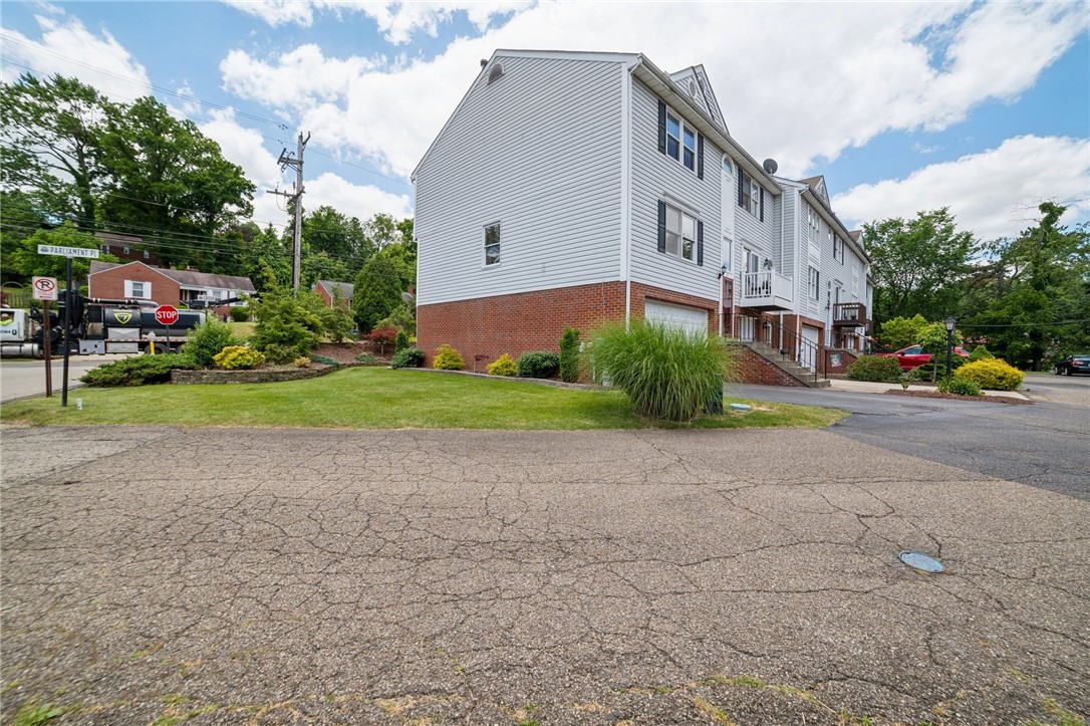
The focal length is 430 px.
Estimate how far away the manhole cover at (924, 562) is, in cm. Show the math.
Edge pixels: (899, 555), (944, 569)
True span ≈ 30.9 cm
Span in pixels = sqrt((944 - 899)^2 + (569 - 555)^2) = 47 px
Depth = focal length * true span / span in pixels = 430 * 30.9 / 47 = 282.7 cm
